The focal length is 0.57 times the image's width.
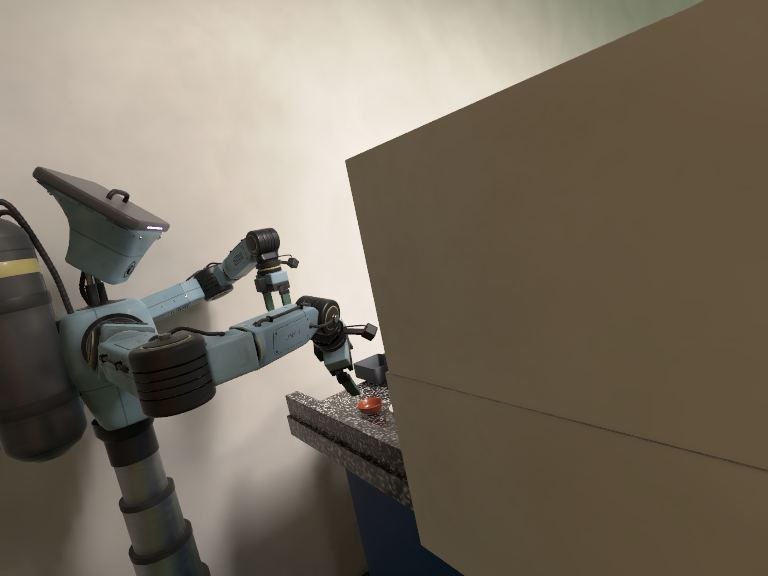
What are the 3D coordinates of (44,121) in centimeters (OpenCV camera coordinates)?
(-94.8, -46.5, 125.8)

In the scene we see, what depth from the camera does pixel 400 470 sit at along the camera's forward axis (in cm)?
90.2

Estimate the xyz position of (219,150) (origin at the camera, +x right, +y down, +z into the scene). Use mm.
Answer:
(-561, -469, 1538)

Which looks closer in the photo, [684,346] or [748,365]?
[748,365]

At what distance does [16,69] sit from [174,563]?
1.35 meters

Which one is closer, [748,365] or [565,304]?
[748,365]

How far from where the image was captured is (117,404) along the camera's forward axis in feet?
3.18

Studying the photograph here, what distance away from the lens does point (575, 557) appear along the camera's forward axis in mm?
449

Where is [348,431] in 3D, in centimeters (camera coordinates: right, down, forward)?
(-8.3, 33.4, 104.8)

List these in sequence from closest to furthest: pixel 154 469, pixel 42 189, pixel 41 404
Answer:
pixel 41 404 < pixel 154 469 < pixel 42 189

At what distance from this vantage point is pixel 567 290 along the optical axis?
1.256ft

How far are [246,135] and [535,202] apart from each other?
4.698ft

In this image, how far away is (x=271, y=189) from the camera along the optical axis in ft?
5.40

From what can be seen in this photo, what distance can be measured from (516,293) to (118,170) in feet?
4.49

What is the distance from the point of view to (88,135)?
1319 millimetres

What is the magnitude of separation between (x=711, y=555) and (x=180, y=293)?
1.31m

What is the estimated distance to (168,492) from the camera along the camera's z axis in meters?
1.08

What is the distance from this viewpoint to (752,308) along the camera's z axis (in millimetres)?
283

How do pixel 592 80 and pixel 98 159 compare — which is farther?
pixel 98 159

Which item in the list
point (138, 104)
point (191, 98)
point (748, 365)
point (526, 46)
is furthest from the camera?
point (526, 46)

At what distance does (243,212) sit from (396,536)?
113.5 cm

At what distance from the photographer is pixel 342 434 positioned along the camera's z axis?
107.8 cm

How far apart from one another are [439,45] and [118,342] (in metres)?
2.00
